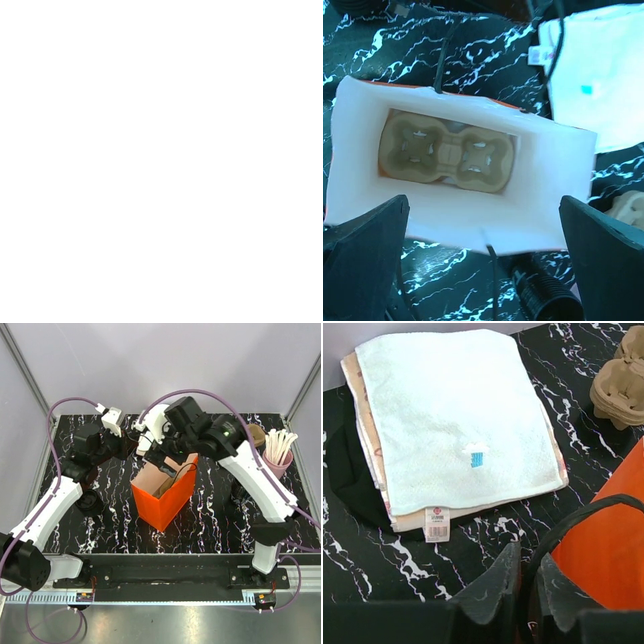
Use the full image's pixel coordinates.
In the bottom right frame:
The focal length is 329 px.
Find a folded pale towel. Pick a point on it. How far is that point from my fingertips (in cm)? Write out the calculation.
Where the fingertips would meet: at (529, 554), depth: about 14.9 cm
Folded pale towel: at (453, 417), depth: about 45.3 cm
Ahead = object depth - fingertip depth = 45.3 - 14.9 = 30.4 cm
Right of the fingertips: about -10.9 cm
Down from the fingertips: about -15.0 cm
Total distance = sqrt(ahead^2 + right^2 + down^2) = sqrt(30.4^2 + (-10.9)^2 + (-15.0)^2) = 35.6 cm
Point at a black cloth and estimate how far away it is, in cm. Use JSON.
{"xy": [347, 475], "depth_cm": 41.0}
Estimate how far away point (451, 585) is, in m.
0.405
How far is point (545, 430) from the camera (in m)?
0.479
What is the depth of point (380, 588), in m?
0.387
